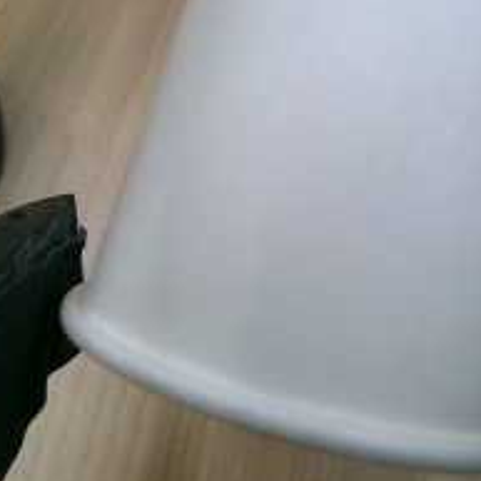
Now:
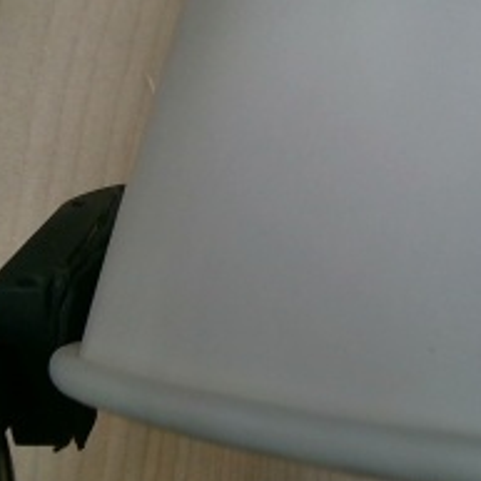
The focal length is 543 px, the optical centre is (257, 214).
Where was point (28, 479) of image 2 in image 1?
out of view
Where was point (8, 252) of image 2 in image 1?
hidden
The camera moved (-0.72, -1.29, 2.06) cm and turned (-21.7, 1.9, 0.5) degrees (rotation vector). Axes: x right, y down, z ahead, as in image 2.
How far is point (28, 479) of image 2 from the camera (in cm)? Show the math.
Same point in image 1: out of view, so can't triangulate
Estimated depth ~ 14.2 cm
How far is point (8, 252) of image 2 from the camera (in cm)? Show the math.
Same point in image 1: hidden, so can't triangulate
Estimated depth ~ 14.7 cm
